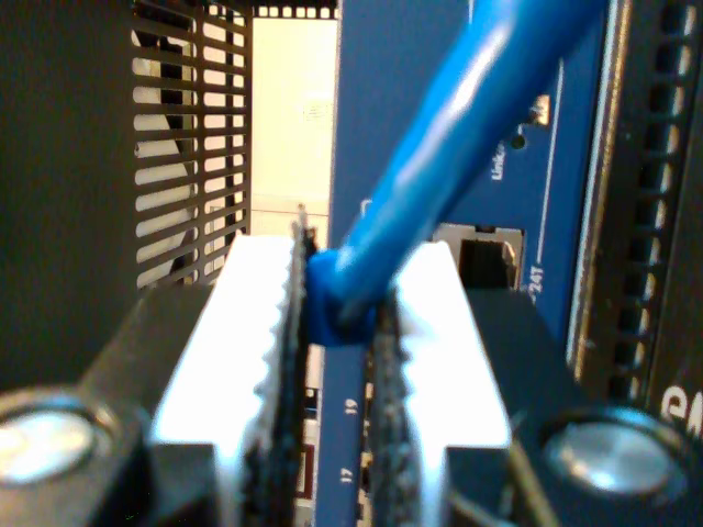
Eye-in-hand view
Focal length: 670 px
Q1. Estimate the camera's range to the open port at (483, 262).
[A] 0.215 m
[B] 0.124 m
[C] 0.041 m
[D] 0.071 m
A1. B

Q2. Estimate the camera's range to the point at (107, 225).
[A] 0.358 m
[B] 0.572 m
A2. A

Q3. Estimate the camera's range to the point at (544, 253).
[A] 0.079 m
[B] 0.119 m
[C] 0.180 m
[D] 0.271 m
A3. B

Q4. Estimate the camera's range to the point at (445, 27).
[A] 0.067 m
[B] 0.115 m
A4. B

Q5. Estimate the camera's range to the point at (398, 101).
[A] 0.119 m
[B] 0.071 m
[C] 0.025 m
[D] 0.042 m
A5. A

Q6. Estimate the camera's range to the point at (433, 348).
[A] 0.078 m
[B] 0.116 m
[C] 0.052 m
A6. A

